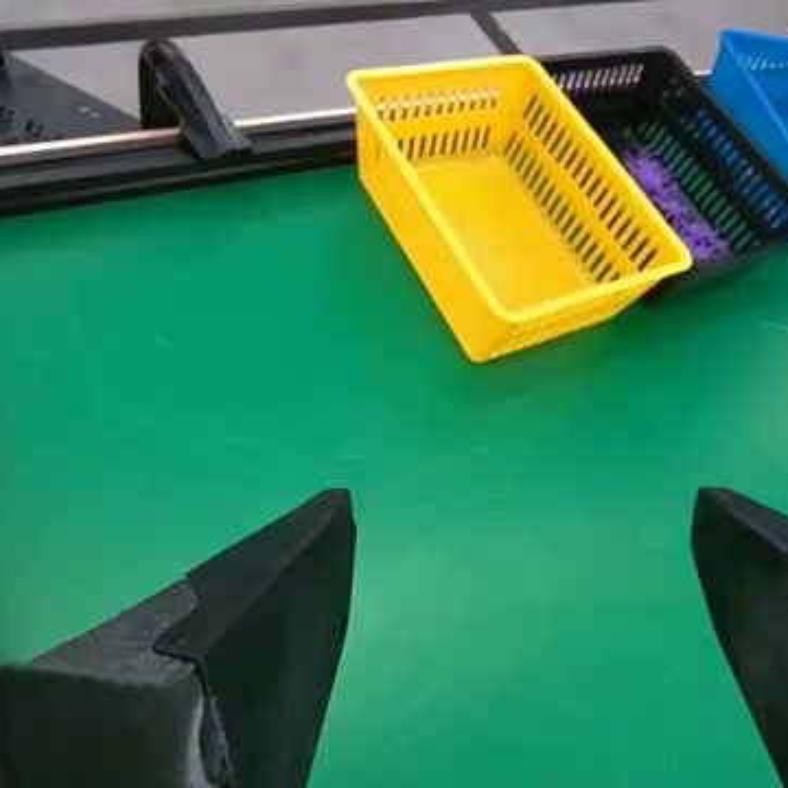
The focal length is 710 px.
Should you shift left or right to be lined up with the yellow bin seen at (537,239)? right
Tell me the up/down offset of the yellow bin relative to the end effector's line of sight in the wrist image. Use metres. 0.007 metres up
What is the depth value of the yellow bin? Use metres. 0.374 metres
